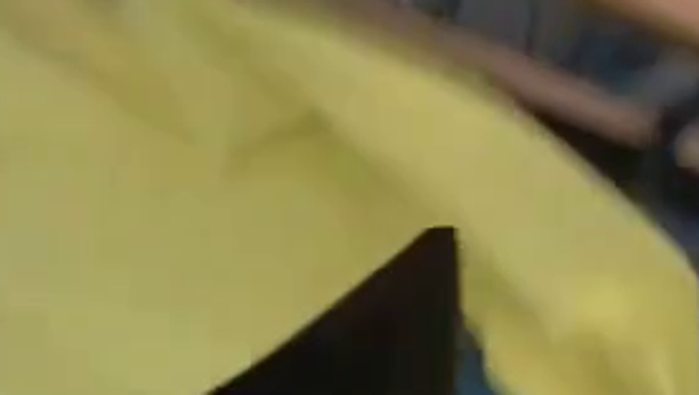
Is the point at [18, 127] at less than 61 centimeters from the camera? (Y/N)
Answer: Y.
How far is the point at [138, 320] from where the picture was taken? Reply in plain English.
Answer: 36.4 centimeters.
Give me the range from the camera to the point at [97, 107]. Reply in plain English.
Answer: That's 37.6 centimeters.
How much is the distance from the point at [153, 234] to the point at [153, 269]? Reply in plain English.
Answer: Around 1.5 centimeters.
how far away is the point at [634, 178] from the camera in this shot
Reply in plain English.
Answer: The camera is 38.8 centimeters from the point at [634, 178].
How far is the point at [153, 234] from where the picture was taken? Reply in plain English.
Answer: 36.9 centimeters, roughly.
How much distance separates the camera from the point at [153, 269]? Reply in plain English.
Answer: Somewhere near 36.7 centimeters.
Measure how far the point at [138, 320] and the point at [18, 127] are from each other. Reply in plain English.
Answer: Estimated: 9.6 centimeters.
